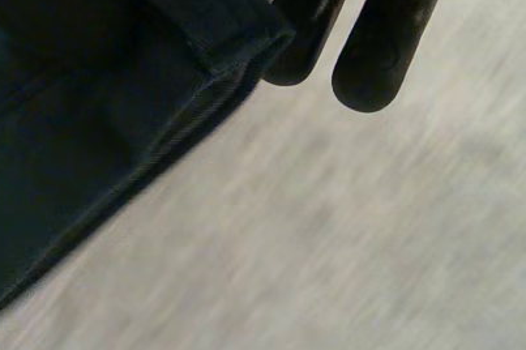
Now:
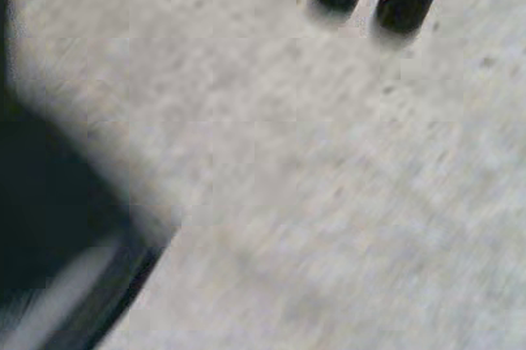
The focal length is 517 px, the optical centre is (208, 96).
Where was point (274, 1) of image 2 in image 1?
[309, 229]
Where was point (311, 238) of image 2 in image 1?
out of view
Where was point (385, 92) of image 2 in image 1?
[407, 319]
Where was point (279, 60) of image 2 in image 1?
[313, 282]
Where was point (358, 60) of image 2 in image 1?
[382, 288]
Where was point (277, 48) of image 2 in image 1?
[311, 271]
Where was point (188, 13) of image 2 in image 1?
[237, 234]
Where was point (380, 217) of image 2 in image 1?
out of view
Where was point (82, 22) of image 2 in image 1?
[152, 236]
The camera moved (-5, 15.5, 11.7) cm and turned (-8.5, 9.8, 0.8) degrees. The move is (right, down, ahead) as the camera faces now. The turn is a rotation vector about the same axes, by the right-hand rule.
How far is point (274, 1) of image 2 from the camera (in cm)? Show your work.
Match in image 1: (309, 229)
Lens distortion: small
Corrected for the turn = (309, 229) rotated by (8.5, -9.8, -0.8) degrees = (219, 147)
Disparity in y = 147 - 1 = 146 px
Pixels from centre = 147 - 96 = 51 px
Depth = (focal length * move down - pixels from centre * move ahead) / disparity = (517 * 15.5 - 51 * 11.7) / 146 = (8013.5 - 596.7) / 146 = 7416.8 / 146 = 50.8 cm
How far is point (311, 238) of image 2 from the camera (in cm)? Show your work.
Match in image 1: out of view, so can't triangulate
Estimated depth ≈ 47.7 cm
